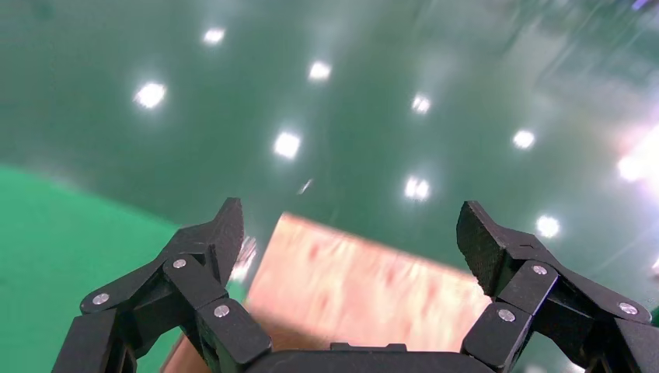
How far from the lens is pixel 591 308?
0.294 ft

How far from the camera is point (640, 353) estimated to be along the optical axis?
0.249ft

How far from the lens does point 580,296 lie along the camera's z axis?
9.4 centimetres

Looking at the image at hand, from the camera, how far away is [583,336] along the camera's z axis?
9.2 centimetres

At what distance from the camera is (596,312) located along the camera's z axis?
8.8 centimetres

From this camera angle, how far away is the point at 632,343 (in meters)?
0.077

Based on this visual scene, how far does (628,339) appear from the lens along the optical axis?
0.077m

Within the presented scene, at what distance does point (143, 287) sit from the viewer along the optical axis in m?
0.093
